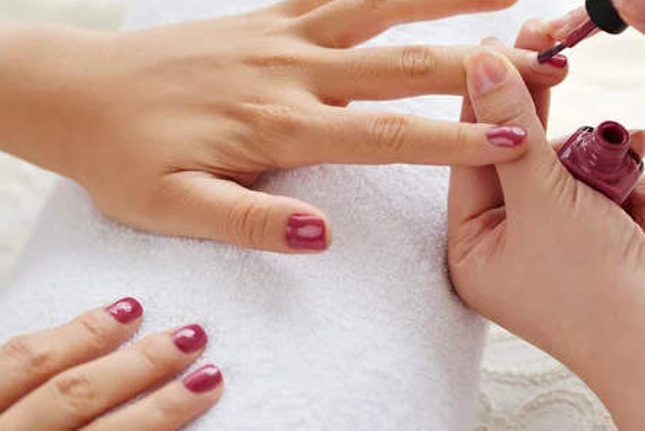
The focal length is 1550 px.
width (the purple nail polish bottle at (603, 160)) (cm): 3
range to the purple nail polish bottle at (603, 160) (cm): 51
